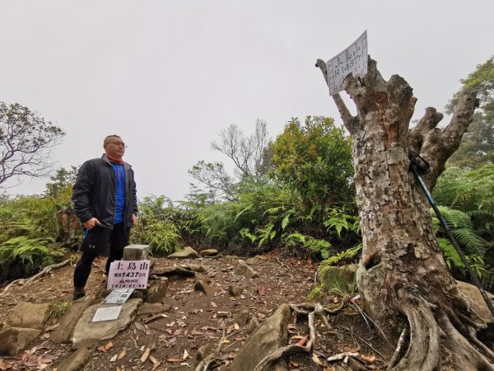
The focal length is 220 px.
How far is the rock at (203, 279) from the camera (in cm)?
325.2
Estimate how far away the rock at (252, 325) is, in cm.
208.8
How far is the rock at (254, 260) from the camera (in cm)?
408.2
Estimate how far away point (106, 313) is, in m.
2.30
